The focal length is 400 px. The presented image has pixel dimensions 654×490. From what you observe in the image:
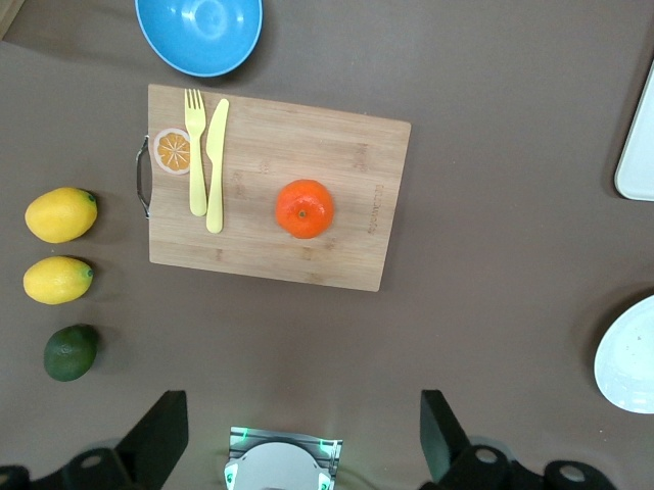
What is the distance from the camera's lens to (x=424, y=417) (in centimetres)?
14.3

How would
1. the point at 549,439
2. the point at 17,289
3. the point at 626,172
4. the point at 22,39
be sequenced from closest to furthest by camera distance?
1. the point at 22,39
2. the point at 626,172
3. the point at 17,289
4. the point at 549,439

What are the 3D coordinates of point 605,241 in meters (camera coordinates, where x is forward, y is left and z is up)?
(0.567, -0.397, 0.012)

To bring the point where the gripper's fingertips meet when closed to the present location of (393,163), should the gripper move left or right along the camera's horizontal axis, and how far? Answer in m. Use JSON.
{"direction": "right", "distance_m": 0.093}

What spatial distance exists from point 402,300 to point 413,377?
13.9cm

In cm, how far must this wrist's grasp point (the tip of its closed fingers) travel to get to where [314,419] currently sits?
54.1

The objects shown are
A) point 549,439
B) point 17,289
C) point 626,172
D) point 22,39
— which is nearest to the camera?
point 22,39

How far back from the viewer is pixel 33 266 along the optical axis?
0.518m

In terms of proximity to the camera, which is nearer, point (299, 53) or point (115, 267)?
point (299, 53)

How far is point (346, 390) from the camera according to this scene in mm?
641

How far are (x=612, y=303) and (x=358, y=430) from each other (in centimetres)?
45.0

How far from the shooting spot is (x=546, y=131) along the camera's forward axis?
0.515 metres

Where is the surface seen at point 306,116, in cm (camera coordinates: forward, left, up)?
(49.6, 3.0, 16.6)

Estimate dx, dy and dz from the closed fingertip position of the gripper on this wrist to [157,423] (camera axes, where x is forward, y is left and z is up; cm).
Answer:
(-3.9, 4.4, 0.7)

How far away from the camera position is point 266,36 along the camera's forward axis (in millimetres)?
474

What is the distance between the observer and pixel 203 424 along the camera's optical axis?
0.658m

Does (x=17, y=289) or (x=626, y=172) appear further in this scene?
(x=17, y=289)

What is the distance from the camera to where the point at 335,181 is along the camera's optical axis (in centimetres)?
52.4

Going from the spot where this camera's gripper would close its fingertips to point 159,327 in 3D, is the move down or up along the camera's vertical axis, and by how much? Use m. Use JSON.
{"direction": "down", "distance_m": 0.055}

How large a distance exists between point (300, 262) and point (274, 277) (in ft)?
0.143

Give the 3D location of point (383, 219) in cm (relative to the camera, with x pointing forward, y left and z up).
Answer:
(54.1, -7.3, 4.0)

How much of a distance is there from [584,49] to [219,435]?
0.774 m

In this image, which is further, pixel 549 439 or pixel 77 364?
pixel 549 439

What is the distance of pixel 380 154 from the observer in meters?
0.513

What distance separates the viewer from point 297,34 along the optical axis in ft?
1.554

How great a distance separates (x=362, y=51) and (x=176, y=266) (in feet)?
1.251

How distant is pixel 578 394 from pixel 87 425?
82.1 centimetres
